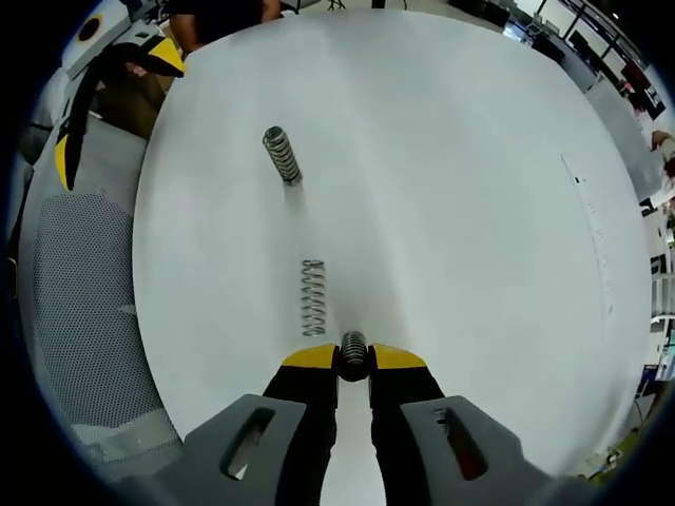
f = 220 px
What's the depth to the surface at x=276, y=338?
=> 14.5 cm.
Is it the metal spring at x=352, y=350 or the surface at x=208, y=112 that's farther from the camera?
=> The surface at x=208, y=112.
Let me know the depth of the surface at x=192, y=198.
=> 16.7 cm.
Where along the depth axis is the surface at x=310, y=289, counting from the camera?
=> 15.2 cm.
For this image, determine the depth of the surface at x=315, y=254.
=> 15.7 cm.
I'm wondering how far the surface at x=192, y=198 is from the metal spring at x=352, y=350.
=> 18.5 cm.
